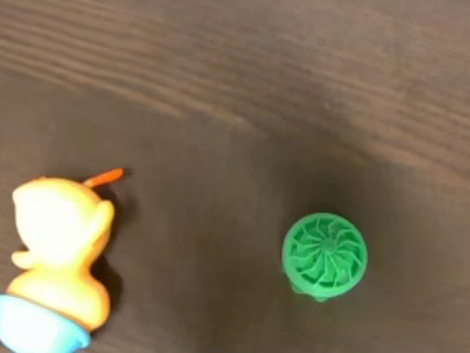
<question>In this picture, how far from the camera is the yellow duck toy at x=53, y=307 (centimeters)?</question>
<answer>27.7 cm</answer>
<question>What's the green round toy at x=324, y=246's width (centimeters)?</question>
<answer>5.1 cm</answer>
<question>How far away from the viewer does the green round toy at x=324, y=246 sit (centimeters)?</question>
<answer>32.1 cm</answer>
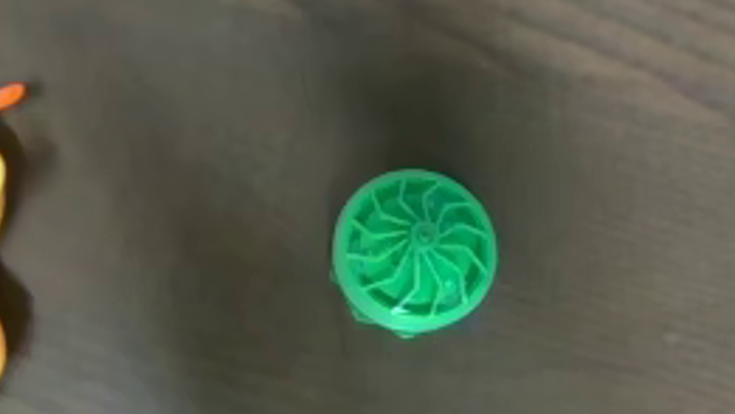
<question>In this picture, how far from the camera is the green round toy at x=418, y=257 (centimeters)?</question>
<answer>28.2 cm</answer>
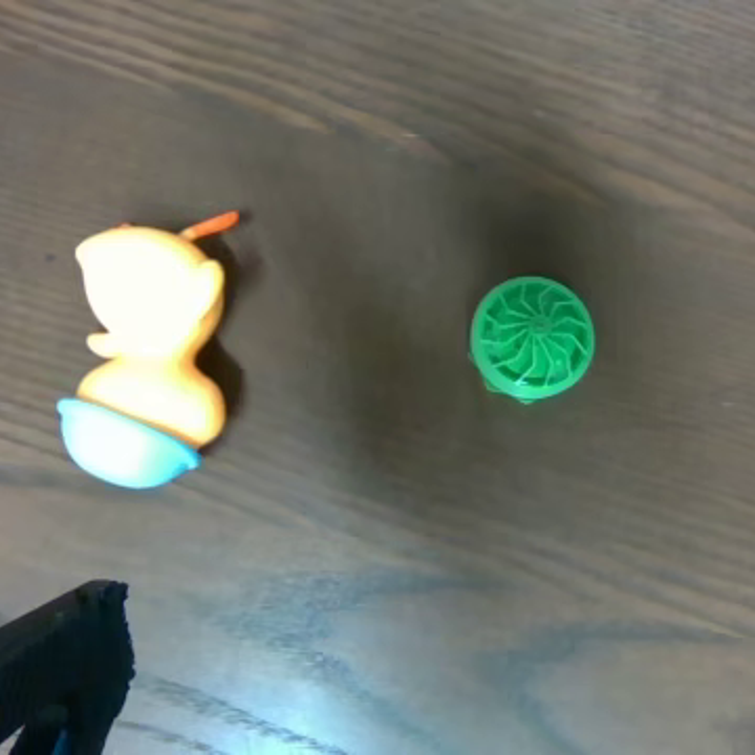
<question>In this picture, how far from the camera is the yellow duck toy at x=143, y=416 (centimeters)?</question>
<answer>24.8 cm</answer>
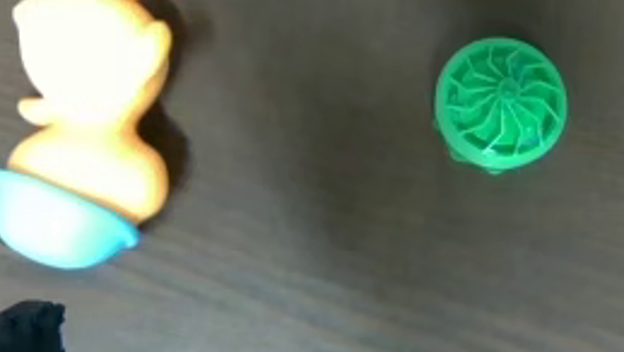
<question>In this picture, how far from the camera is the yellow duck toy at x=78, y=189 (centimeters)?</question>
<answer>26.2 cm</answer>
